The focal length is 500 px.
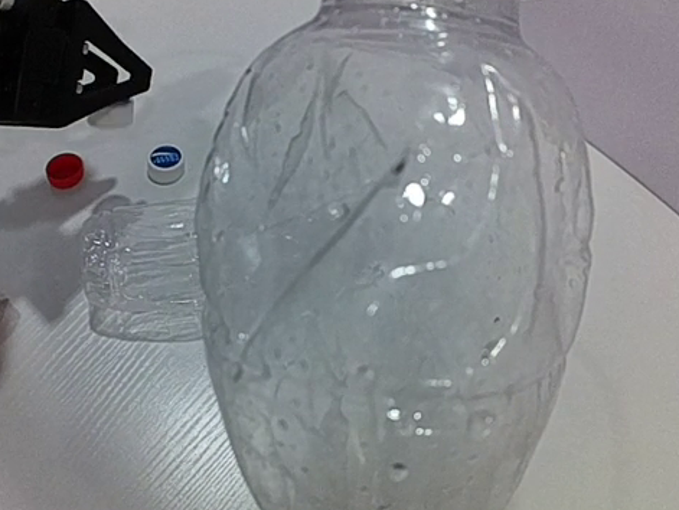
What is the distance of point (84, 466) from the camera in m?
0.247

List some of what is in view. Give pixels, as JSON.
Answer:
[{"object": "clear bottle", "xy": [395, 248]}]

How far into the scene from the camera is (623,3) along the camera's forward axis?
0.447 meters

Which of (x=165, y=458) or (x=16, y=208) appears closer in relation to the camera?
(x=165, y=458)

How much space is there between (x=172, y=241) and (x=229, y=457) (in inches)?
6.38

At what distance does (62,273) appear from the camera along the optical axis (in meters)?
0.317

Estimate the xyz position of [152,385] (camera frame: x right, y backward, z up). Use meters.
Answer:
(-0.117, -0.286, -0.080)

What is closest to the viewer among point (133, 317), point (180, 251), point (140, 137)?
point (133, 317)

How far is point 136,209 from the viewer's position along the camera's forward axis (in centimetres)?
36.1

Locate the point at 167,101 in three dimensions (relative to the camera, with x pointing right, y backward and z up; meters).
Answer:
(-0.163, -0.440, 0.147)

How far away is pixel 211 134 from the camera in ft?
1.381

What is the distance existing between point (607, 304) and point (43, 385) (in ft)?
1.458

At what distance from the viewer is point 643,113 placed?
0.512m

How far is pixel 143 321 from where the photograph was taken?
12.17 inches

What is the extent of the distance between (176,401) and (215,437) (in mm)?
33

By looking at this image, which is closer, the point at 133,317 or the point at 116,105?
the point at 133,317

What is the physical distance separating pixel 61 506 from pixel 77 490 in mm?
14

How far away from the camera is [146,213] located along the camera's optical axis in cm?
36.0
